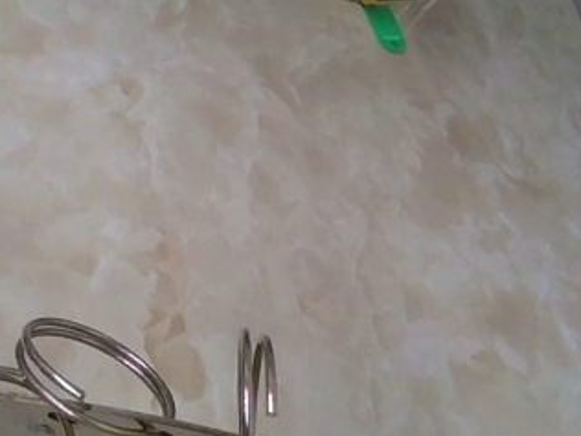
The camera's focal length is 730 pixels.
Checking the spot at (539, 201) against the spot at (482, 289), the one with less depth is the spot at (482, 289).
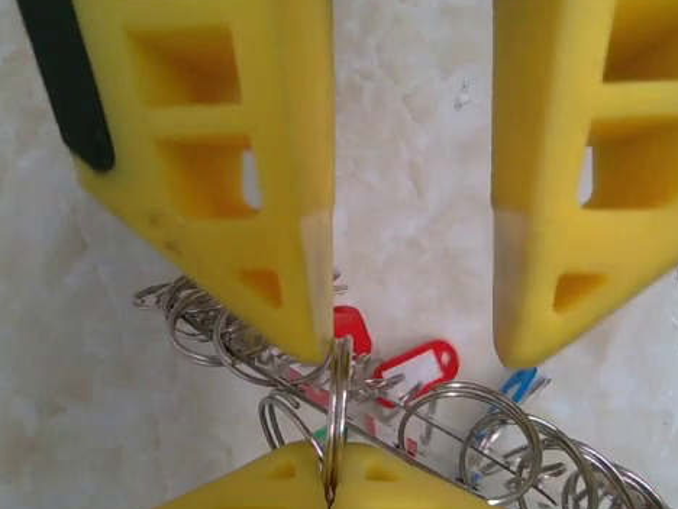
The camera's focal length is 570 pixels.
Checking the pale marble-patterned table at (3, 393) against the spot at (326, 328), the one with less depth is the spot at (326, 328).
